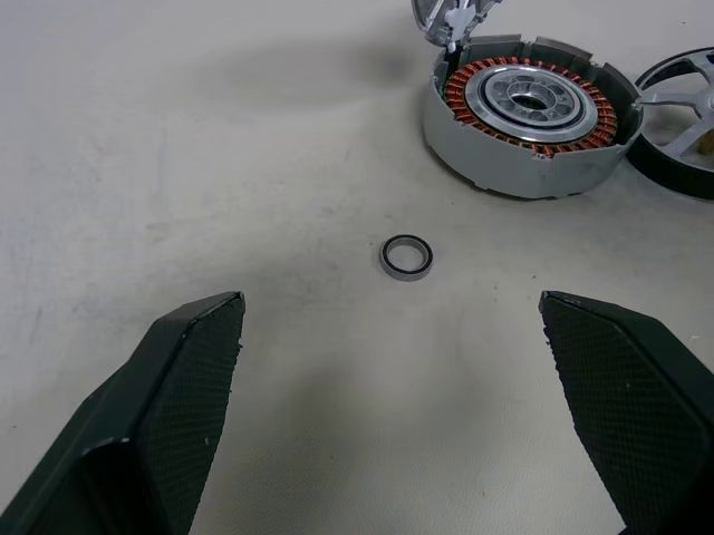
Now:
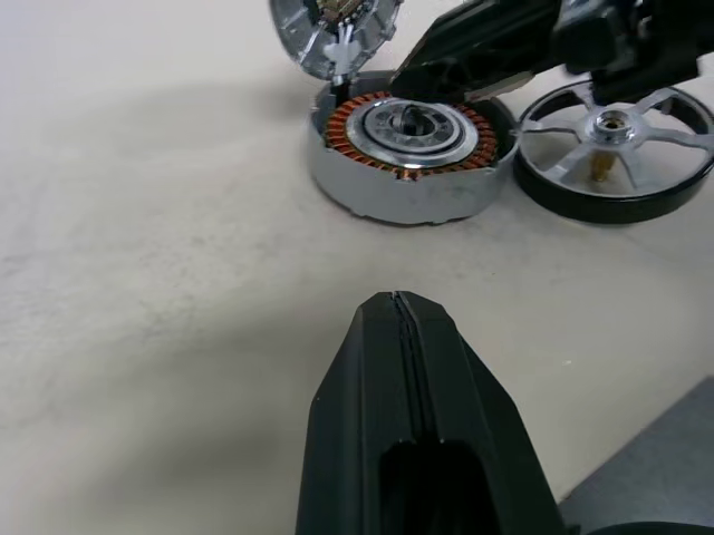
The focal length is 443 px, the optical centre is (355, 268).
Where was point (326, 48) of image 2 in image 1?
[447, 13]
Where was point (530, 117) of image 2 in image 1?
[643, 86]
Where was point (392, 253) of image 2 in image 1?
[515, 227]
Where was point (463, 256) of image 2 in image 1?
[584, 232]
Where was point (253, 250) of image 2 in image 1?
[383, 221]
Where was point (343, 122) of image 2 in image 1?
[460, 91]
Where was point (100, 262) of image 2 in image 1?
[239, 231]
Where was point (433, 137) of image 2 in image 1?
[555, 111]
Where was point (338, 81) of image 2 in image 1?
[452, 48]
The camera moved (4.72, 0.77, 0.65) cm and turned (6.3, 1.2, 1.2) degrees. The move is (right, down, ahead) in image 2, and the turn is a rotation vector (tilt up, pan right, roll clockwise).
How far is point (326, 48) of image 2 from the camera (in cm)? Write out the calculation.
Same point in image 1: (447, 13)
Lens distortion: small
Without the rotation = (447, 13) rotated by (-6.3, -1.2, -1.2) degrees = (428, 73)
Parallax in x = 428 - 326 = 102 px
Pixels from centre = 428 - 355 = 73 px
Depth = (focal length * move right - pixels from centre * move ahead) / parallax = (443 * 4.72 - 73 * 0.65) / 102 = (2090.96 - 47.45) / 102 = 2043.51 / 102 = 20.0 cm
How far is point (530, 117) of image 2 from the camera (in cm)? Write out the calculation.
Same point in image 1: (643, 86)
Lens distortion: small
Without the rotation = (643, 86) rotated by (-6.3, -1.2, -1.2) degrees = (616, 137)
Parallax in x = 616 - 530 = 86 px
Pixels from centre = 616 - 355 = 261 px
Depth = (focal length * move right - pixels from centre * move ahead) / parallax = (443 * 4.72 - 261 * 0.65) / 86 = (2090.96 - 169.65) / 86 = 1921.31 / 86 = 22.3 cm
